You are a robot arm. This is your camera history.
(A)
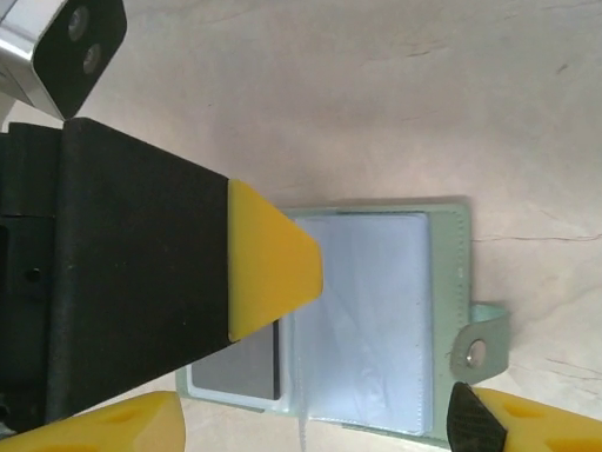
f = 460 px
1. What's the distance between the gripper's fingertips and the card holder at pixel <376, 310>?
0.123 m
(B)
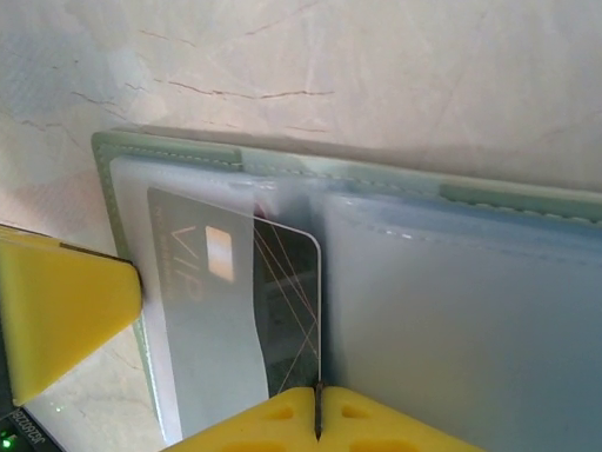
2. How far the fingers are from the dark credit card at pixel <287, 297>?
0.024 m
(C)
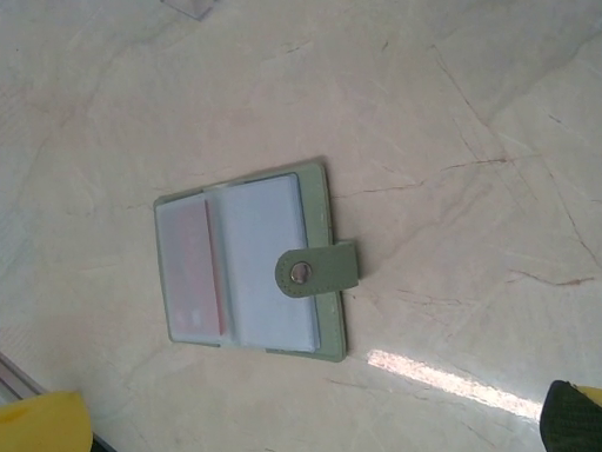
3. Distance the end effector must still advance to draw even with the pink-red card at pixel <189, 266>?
0.198 m
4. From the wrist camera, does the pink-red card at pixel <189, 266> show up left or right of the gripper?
left
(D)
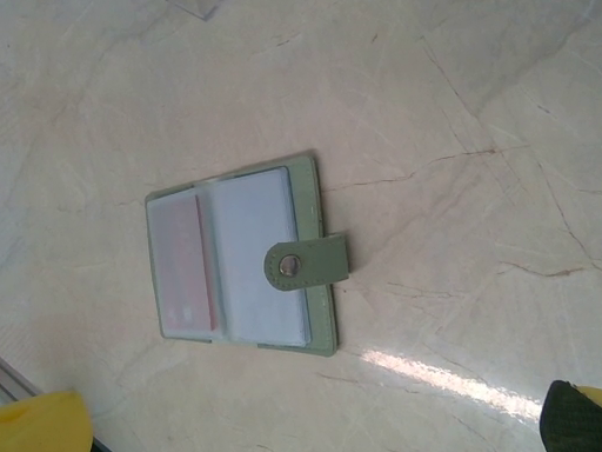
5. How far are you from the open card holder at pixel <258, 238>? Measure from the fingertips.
0.175 m
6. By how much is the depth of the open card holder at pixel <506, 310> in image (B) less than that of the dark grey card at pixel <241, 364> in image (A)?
0.165 m
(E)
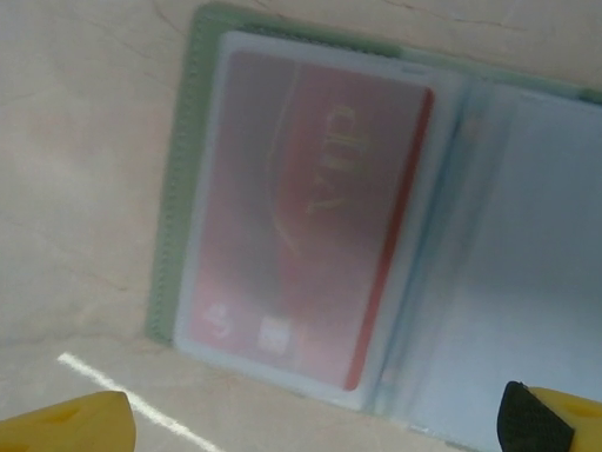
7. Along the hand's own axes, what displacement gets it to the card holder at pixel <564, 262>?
0.064 m to the right, 0.015 m up and 0.036 m forward
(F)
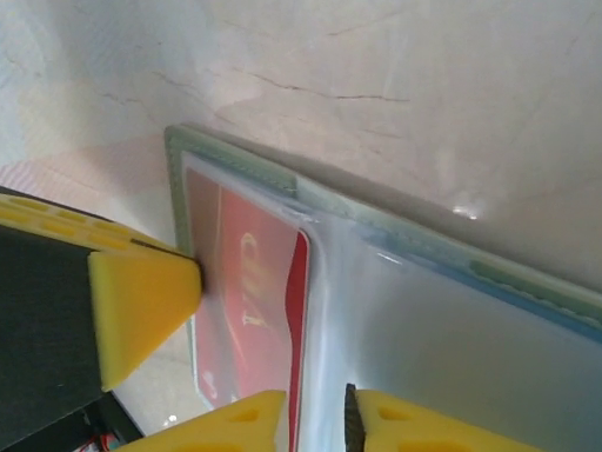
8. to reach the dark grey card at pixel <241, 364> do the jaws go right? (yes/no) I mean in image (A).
no
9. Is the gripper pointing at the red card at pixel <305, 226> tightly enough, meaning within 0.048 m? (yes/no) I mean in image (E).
yes
